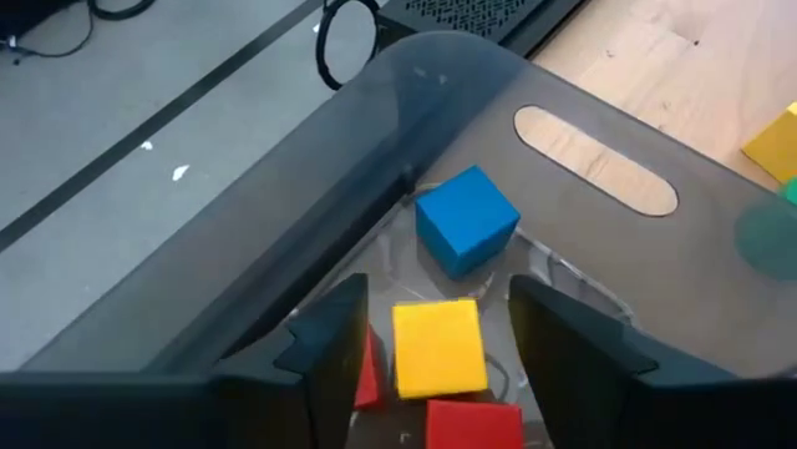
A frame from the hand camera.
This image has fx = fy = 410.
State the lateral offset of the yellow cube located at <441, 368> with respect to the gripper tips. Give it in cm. Right: 0.3 cm.
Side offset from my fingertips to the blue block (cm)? Right: 1.5 cm.
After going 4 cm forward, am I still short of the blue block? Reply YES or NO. YES.
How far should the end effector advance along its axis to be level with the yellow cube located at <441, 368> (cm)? 1.2 cm.
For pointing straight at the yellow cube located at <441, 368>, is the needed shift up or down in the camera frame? Down.
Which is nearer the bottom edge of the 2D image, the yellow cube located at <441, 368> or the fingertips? The yellow cube located at <441, 368>.
